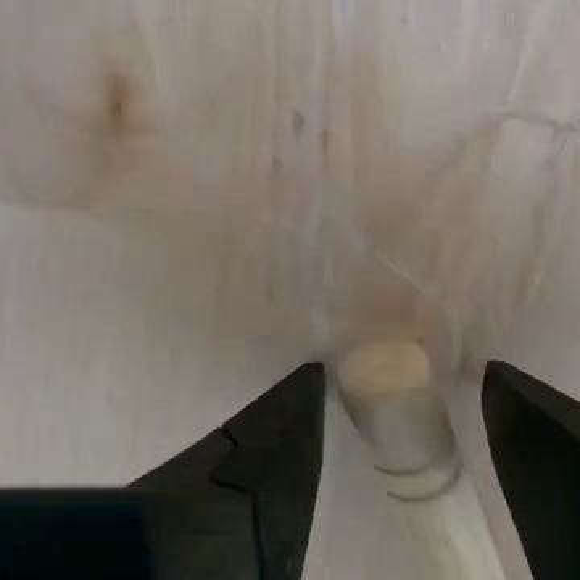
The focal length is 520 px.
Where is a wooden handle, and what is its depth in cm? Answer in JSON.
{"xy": [389, 395], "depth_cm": 12.0}
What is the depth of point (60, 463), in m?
0.119
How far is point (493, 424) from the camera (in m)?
0.098
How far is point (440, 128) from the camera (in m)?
0.101
